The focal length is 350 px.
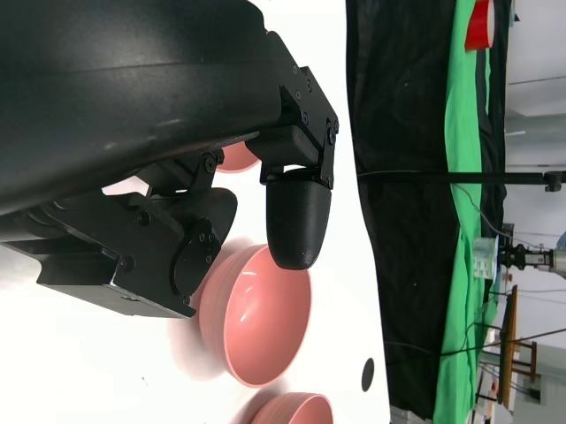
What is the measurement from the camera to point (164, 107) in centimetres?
6.1

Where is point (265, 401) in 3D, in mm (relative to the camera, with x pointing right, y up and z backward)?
(-24, -211, -388)

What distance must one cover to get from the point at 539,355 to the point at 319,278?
5.222 feet

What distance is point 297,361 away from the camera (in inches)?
17.37

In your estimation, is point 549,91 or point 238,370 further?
point 549,91

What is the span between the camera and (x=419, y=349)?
3.211 ft

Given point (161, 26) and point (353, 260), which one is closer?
point (161, 26)

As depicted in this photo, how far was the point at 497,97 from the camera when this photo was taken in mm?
1171

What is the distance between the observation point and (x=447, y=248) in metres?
0.857

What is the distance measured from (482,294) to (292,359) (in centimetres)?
102.0

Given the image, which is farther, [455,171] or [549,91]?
[549,91]

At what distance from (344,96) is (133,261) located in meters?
0.493

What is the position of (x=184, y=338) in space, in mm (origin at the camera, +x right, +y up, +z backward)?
(-86, -106, -291)

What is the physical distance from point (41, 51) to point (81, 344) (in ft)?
0.737

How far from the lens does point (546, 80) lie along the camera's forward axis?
193.2 cm

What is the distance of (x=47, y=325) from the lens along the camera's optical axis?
0.670 ft

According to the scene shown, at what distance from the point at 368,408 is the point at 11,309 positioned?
64.2 centimetres

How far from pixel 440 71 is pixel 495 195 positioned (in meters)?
0.577

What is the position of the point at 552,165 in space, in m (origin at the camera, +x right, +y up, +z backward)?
(1.279, 0.225, -1.676)

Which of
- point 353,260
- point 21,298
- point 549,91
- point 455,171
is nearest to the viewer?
point 21,298

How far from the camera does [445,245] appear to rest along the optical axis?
0.860 metres

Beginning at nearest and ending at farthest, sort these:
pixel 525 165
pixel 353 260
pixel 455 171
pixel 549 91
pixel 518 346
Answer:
pixel 353 260
pixel 455 171
pixel 518 346
pixel 525 165
pixel 549 91

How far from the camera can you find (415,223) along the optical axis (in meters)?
0.904
